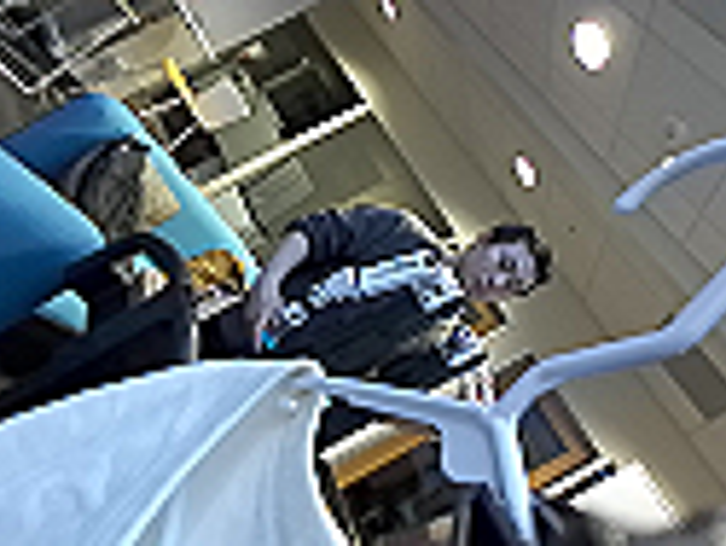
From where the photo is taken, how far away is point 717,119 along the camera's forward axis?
215.2cm

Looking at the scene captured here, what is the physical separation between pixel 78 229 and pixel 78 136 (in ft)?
2.360

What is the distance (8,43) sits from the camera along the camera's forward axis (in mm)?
2993

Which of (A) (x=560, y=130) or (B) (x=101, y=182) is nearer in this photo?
(B) (x=101, y=182)

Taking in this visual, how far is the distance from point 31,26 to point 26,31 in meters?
0.050

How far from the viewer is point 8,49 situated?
295.9 centimetres

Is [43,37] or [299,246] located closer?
[299,246]

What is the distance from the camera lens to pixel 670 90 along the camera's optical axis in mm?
2304

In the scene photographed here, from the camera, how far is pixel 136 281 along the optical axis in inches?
39.20

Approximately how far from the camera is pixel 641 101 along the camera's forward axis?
2.492 meters

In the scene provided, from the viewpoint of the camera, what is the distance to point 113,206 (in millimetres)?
1622

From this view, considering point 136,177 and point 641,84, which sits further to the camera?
point 641,84

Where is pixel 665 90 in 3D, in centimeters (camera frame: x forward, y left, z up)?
(233.1, -140.6, 85.4)

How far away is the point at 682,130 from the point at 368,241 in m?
1.931

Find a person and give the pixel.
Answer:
(380,299)

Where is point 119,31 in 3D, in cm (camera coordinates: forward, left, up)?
(323.3, 143.3, 142.6)

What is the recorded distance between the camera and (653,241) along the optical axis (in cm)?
276.0

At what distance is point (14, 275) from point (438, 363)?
2.835 feet
